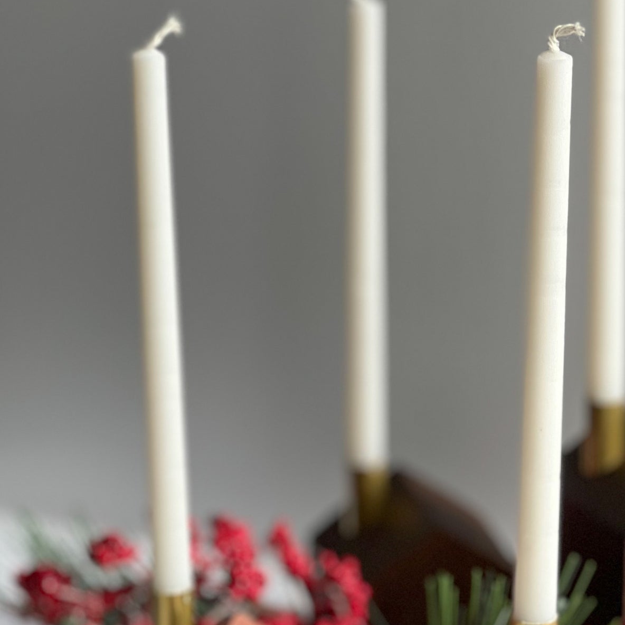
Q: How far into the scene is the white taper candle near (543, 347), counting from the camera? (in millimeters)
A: Approx. 717 millimeters.
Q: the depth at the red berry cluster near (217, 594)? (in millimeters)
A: Approx. 930 millimeters.
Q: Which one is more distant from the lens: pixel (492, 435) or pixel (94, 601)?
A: Pixel (492, 435).
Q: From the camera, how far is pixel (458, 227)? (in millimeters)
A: Approx. 1102 millimeters.
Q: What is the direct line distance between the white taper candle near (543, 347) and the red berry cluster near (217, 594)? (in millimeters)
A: Approx. 265 millimeters.
